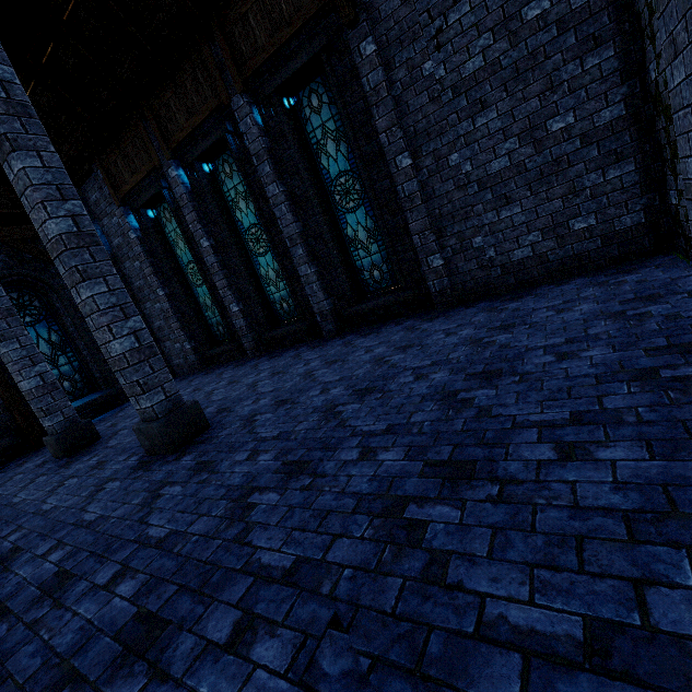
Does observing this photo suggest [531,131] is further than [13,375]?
No

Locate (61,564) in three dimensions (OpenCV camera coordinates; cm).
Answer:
(-256, 197, 316)

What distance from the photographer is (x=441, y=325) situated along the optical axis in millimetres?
6102

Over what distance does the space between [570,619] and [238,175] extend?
10070 millimetres

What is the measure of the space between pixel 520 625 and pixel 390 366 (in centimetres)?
369

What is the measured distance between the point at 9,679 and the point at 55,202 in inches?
185

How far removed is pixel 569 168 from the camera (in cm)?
547

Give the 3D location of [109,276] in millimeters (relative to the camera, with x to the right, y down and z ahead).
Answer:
(-3189, -946, 4731)

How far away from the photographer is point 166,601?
87.8 inches

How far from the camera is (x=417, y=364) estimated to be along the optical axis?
4663mm

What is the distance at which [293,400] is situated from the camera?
5.17 m

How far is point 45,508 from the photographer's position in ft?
15.5

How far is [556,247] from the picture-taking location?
5932 mm

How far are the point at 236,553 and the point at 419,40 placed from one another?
7566 millimetres

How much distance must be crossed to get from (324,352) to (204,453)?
3.57m

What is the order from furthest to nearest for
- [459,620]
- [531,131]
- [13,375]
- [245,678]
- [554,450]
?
[13,375] > [531,131] > [554,450] > [245,678] > [459,620]

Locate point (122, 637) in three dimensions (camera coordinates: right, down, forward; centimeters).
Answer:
(-132, 173, 208)

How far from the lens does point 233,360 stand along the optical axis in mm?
11523

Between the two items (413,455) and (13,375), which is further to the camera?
(13,375)

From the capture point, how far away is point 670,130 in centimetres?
416

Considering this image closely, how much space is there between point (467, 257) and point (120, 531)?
21.5ft

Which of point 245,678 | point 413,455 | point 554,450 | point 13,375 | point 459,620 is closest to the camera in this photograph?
point 459,620
